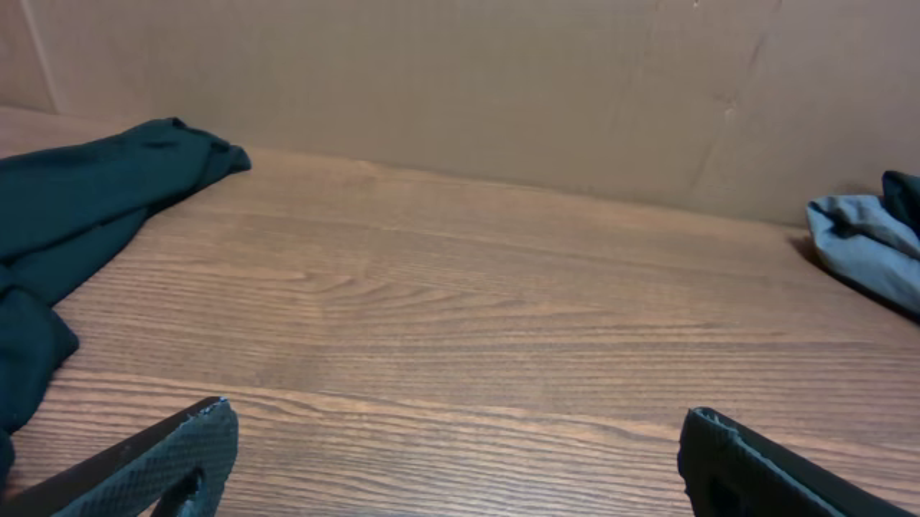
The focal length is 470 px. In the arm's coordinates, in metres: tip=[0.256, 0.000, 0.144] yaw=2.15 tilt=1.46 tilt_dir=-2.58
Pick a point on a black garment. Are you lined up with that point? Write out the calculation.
Black garment: at (84, 191)
Where the gripper would land if lowered straight down: below the image
Gap right in the image ≈ -0.290 m
Gap up in the image ≈ 0.287 m
Image right, in the arm's axes = (cos(yaw), sin(yaw)) = (cos(2.15), sin(2.15)) = (-0.547, 0.837)
Image up, in the arm's axes = (-sin(yaw), cos(yaw)) = (-0.837, -0.547)
Move = gap right · image right + gap up · image up = -0.290 · (-0.547, 0.837) + 0.287 · (-0.837, -0.547) = (-0.082, -0.400) m
Goal = tip + move = (0.256, 0.000) + (-0.082, -0.400) = (0.174, -0.400) m
Distance to move = √((-0.082)² + (-0.400)²) = 0.408 m
Lined up (within 0.02 m)? 0.408 ≥ 0.02, so no
